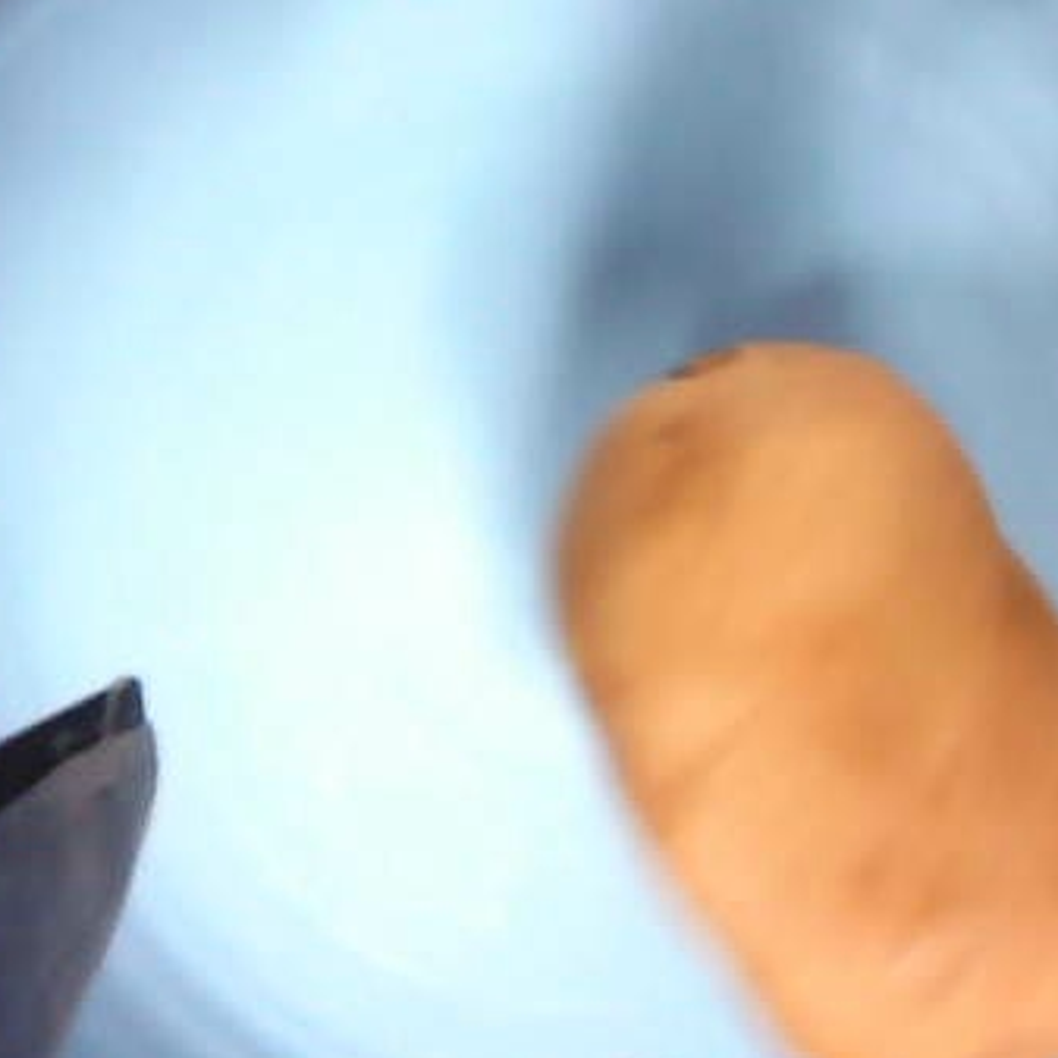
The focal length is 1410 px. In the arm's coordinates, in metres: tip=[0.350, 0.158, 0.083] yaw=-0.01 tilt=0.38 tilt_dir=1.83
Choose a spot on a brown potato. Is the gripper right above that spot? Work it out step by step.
Brown potato: at (842, 692)
Spot straight below the gripper: (649, 683)
Gap right in the image ≈ 0.020 m
Gap up in the image ≈ -0.001 m
Image right, in the arm's axes = (cos(yaw), sin(yaw)) = (cos(-0.01), sin(-0.01)) = (1.000, -0.010)
Image up, in the arm's axes = (-sin(yaw), cos(yaw)) = (0.010, 1.000)
Move = gap right × image right + gap up × image up = 0.020 × (1.000, -0.010) + (-0.001) × (0.010, 1.000) = (0.020, -0.001) m
Target = tip + move = (0.350, 0.158) + (0.020, -0.001) = (0.370, 0.157) m
Length of the move = √(0.020² + (-0.001)²) = 0.02002 m
Lined up (within 0.02 m)? 0.02002 ≥ 0.02, so no
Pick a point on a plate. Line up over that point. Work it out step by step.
Plate: at (459, 86)
Spot straight below the gripper: (649, 683)
Gap right in the image ≈ -0.031 m
Gap up in the image ≈ 0.074 m
Image right, in the arm's axes = (cos(yaw), sin(yaw)) = (cos(-0.01), sin(-0.01)) = (1.000, -0.010)
Image up, in the arm's axes = (-sin(yaw), cos(yaw)) = (0.010, 1.000)
Move = gap right × image right + gap up × image up = -0.031 × (1.000, -0.010) + 0.074 × (0.010, 1.000) = (-0.030, 0.074) m
Target = tip + move = (0.350, 0.158) + (-0.030, 0.074) = (0.320, 0.232) m
Length of the move = √((-0.030)² + 0.074²) = 0.080 m
Lined up before moving (within 0.02 m)? 0.080 ≥ 0.02, so no
